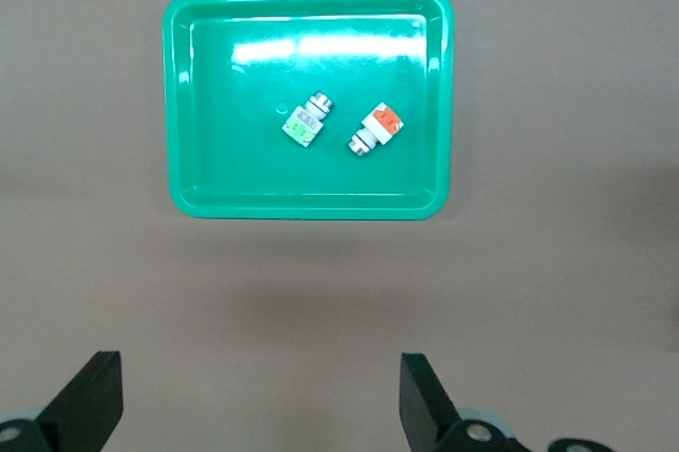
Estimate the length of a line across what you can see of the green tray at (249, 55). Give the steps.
True size ≈ 32.9 cm
Edge pixels: (166, 102), (451, 102)
Size in pixels = 451 - 166 = 285 px
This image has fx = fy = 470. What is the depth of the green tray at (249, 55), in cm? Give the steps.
Depth = focal length × true size / size in pixels = 470 × 32.9 / 285 = 54.3 cm
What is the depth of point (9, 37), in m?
0.591
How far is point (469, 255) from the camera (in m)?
0.577
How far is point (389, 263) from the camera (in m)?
0.587
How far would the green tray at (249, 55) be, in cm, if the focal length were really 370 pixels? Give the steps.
Depth = focal length × true size / size in pixels = 370 × 32.9 / 285 = 42.7 cm
